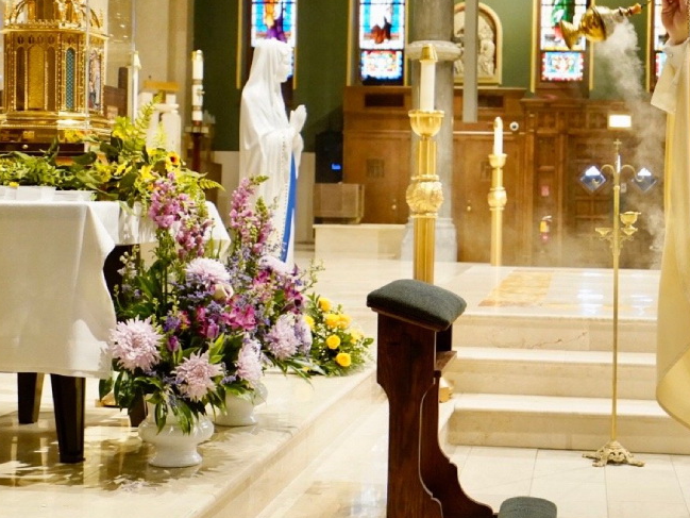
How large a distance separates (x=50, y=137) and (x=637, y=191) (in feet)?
34.9

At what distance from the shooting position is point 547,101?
13.8 meters

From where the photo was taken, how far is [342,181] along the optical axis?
1437 cm

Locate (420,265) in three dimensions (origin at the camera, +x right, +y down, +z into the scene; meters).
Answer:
(0.36, 0.03, 5.41)

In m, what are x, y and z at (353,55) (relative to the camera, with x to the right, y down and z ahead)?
(0.11, -2.70, 15.17)

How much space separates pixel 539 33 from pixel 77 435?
1201 centimetres

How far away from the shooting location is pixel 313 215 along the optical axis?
15.1 metres

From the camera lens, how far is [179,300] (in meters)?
3.53

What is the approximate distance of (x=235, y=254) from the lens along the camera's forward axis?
12.7 ft

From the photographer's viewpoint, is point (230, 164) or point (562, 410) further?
point (230, 164)

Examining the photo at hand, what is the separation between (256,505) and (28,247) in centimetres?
109

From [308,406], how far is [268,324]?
0.97 metres

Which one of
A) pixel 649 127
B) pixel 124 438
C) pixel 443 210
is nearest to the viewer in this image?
pixel 124 438

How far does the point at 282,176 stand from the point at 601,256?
7.17 metres

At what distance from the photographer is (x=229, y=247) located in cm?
423

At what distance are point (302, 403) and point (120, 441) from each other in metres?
0.88

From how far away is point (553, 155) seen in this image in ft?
45.5

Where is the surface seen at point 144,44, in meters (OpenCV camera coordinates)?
(-2.56, -2.75, 14.87)

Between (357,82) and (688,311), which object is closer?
(688,311)

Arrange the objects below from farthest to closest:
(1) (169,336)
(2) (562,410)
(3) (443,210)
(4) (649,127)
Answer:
(4) (649,127) > (3) (443,210) > (2) (562,410) > (1) (169,336)

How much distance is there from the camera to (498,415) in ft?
19.1

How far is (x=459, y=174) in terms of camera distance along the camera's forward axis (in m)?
13.7
